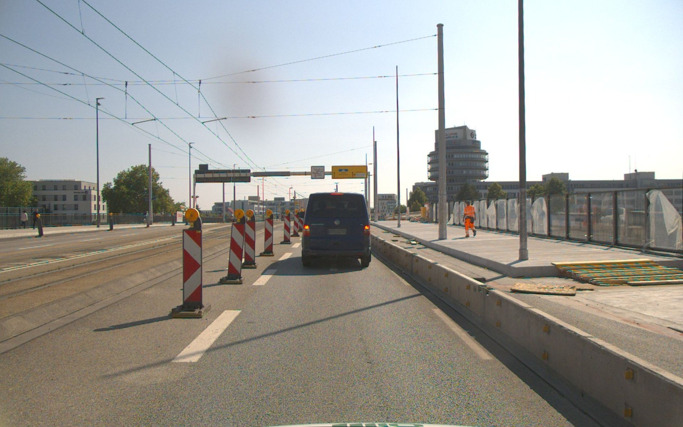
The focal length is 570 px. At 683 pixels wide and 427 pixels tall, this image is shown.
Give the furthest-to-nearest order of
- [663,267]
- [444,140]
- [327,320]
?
[444,140] → [663,267] → [327,320]

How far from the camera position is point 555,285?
40.7 feet

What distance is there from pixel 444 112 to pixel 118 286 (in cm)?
1956

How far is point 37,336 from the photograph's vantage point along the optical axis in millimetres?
6825

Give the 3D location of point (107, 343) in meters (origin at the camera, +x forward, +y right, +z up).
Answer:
(6.56, -2.74, -1.45)

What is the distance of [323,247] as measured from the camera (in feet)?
48.5

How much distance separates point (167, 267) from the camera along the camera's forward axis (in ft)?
45.7

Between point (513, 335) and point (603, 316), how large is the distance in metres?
2.74

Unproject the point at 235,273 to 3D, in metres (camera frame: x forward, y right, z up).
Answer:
(12.16, -2.37, -1.28)

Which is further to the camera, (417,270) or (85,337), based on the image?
(417,270)

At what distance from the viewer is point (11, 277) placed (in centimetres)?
1187

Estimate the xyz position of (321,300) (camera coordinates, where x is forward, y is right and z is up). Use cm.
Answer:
(982, -44, -148)

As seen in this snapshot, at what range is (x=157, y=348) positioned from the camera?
6.30m

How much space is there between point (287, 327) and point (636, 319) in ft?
17.7

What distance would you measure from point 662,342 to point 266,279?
26.8 feet

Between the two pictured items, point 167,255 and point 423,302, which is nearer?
point 423,302

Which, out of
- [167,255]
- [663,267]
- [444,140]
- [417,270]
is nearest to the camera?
[417,270]

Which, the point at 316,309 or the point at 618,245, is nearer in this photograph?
the point at 316,309

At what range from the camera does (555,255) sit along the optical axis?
652 inches

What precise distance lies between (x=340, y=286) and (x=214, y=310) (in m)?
3.37

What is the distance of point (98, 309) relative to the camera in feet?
28.8

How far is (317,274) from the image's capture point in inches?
544

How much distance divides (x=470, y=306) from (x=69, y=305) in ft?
19.3
